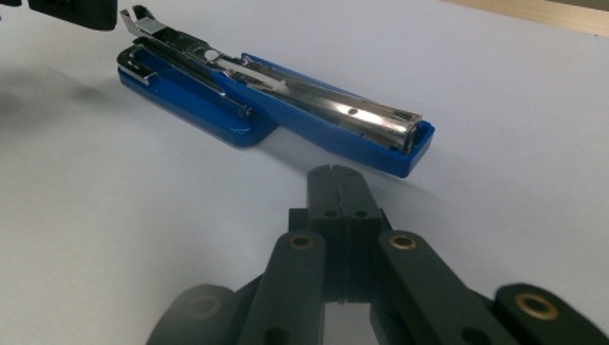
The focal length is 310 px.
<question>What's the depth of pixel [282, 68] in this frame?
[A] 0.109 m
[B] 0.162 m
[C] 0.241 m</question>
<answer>B</answer>
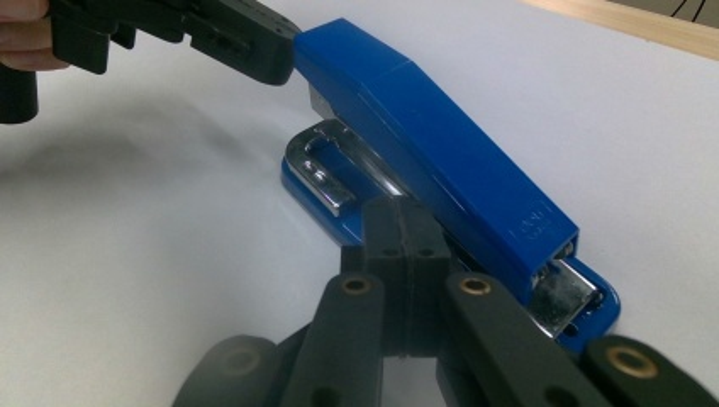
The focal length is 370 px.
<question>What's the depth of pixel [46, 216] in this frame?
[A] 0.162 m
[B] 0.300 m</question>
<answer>A</answer>
